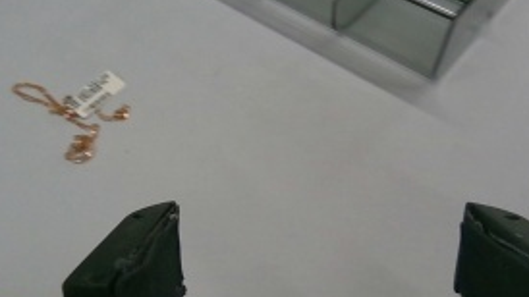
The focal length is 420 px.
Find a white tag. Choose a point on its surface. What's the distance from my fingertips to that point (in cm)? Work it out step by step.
Where the fingertips would meet: pixel (316, 230), depth ≈ 11.2 cm
White tag: pixel (103, 87), depth ≈ 23.0 cm
Ahead = object depth - fingertip depth = 23.0 - 11.2 = 11.8 cm
Right of the fingertips ≈ -10.8 cm
Down from the fingertips ≈ -7.2 cm
Straight-line distance = sqrt(ahead^2 + right^2 + down^2) = sqrt(11.8^2 + (-10.8)^2 + (-7.2)^2) = 17.5 cm
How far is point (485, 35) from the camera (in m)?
0.240
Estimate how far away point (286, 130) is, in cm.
21.5
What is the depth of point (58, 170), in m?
0.209
